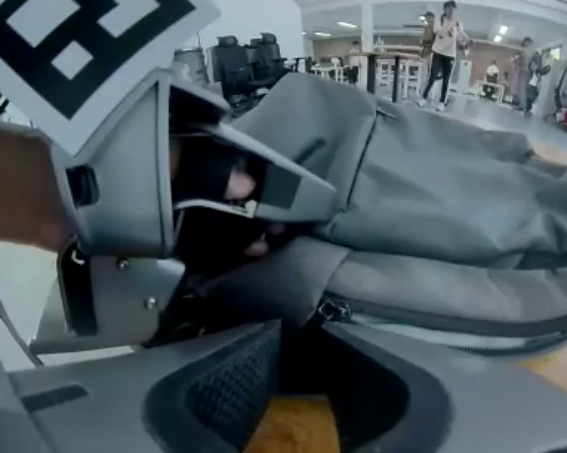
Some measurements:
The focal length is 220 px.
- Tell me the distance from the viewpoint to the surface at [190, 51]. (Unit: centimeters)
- 232.0 centimeters
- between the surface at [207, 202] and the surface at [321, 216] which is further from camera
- The surface at [321, 216]
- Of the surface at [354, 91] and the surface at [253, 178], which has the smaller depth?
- The surface at [253, 178]
